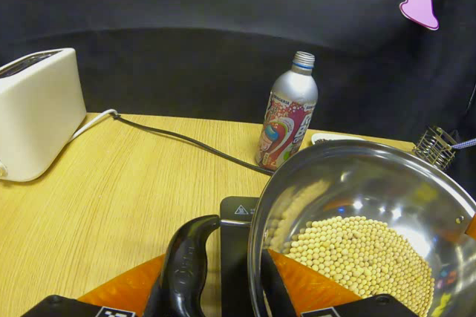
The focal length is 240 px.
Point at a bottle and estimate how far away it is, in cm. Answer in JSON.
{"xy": [287, 110], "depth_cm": 27.3}
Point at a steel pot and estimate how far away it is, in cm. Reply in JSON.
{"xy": [369, 189], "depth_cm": 23.6}
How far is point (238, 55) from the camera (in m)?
0.465
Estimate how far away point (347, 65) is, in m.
0.487
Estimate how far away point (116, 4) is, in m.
0.356
